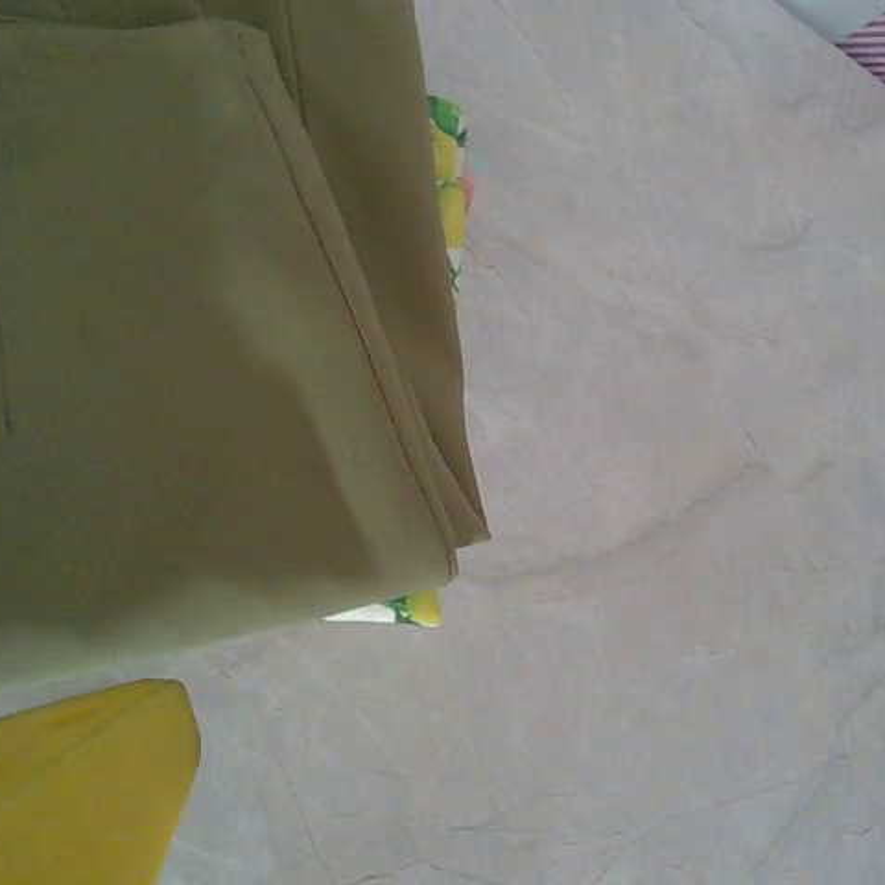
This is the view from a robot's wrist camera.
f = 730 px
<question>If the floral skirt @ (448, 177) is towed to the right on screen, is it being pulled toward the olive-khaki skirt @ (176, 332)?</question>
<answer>No</answer>
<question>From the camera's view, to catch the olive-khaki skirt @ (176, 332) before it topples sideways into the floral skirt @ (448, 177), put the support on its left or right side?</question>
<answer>Right</answer>
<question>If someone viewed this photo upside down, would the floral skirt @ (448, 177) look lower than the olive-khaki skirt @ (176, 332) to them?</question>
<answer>Yes</answer>
